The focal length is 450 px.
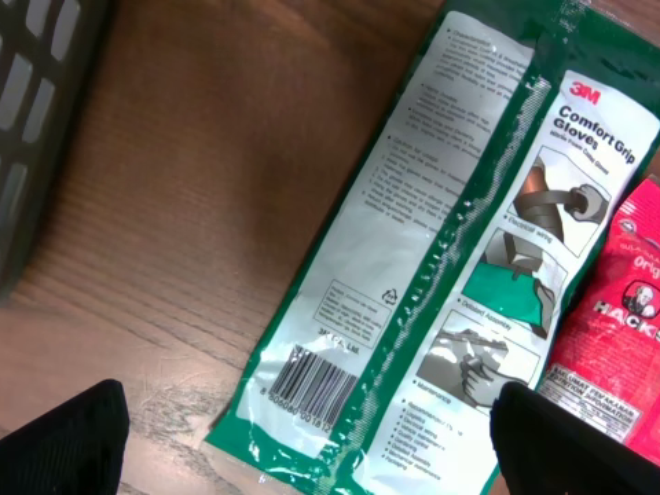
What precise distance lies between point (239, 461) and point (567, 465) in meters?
0.198

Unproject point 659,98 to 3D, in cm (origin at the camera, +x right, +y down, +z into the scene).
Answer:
(17.6, -8.0, 24.7)

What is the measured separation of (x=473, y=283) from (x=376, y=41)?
0.464 ft

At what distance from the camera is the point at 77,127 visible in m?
0.229

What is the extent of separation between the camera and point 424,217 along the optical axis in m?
0.233

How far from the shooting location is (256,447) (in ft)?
0.733

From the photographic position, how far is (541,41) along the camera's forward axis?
0.243 metres

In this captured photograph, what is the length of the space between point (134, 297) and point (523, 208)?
8.11 inches

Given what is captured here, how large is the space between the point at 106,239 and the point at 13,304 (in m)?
0.059

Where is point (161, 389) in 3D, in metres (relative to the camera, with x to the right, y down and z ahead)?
(-0.089, 0.075, 0.229)

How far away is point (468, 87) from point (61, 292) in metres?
0.239

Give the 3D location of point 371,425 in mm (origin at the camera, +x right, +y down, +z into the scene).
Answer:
(21, 90, 226)

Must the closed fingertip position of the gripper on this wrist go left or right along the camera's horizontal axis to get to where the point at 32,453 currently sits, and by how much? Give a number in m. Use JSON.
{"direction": "left", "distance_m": 0.039}

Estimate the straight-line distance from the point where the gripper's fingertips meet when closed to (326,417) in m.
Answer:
0.140

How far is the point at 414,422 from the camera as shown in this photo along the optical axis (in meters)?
0.228

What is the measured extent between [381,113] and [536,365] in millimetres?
154

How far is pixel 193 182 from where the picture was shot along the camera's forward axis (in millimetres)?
235

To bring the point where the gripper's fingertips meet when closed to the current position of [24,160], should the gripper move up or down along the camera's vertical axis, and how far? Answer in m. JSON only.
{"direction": "up", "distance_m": 0.070}

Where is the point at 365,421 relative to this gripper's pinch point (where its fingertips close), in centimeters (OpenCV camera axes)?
(2.3, 5.4, 13.1)

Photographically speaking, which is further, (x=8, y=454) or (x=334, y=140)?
(x=334, y=140)

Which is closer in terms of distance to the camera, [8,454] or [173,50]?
[8,454]

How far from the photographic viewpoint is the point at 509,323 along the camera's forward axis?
229mm

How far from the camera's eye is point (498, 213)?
231 mm

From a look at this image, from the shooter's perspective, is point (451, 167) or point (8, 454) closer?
point (8, 454)

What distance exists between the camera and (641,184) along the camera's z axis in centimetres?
23.9
